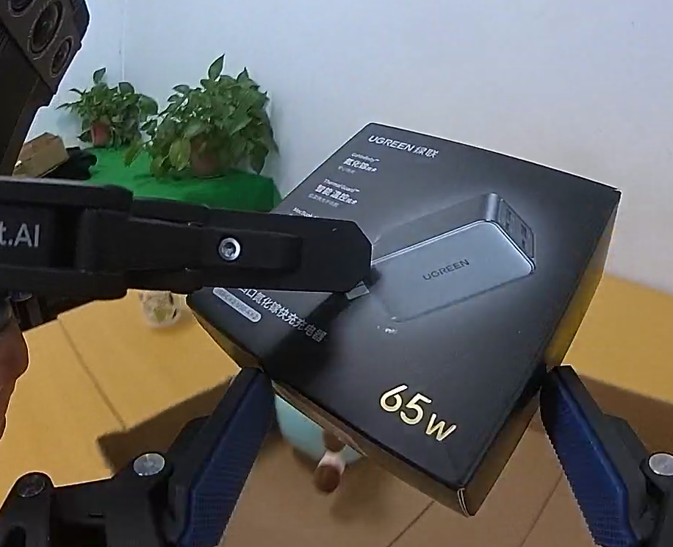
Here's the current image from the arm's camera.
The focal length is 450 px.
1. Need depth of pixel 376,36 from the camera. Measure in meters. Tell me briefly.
Relative to the camera, pixel 376,36 sits at a depth of 0.927m.
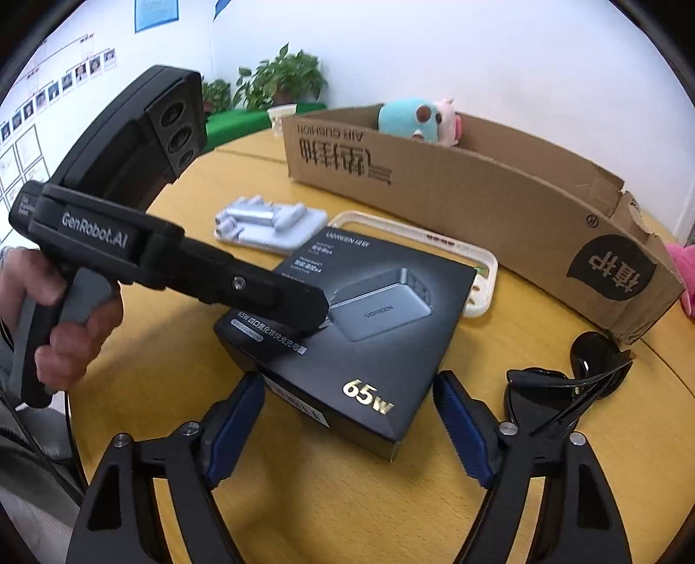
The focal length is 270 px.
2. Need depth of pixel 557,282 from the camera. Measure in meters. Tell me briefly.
Relative to the camera, pixel 557,282 sits at a depth of 0.160m.
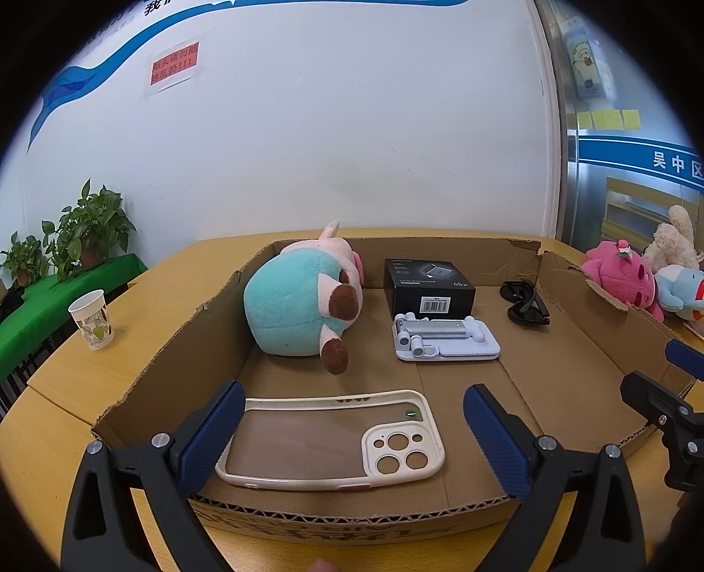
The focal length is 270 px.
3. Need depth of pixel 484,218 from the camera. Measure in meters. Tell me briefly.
Relative to the camera, pixel 484,218 sits at a depth of 0.817m.
